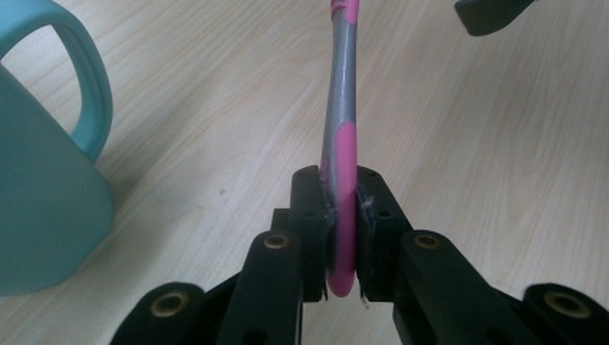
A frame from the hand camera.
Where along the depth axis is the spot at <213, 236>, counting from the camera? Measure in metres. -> 0.171 meters
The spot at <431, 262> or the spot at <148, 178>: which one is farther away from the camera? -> the spot at <148, 178>
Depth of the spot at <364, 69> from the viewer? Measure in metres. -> 0.234 meters
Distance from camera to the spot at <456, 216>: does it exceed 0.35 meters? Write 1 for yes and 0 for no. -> 0
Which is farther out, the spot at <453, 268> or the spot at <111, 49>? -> the spot at <111, 49>
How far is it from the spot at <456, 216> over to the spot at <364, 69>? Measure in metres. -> 0.123 meters
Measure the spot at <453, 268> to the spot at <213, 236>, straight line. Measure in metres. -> 0.136 meters
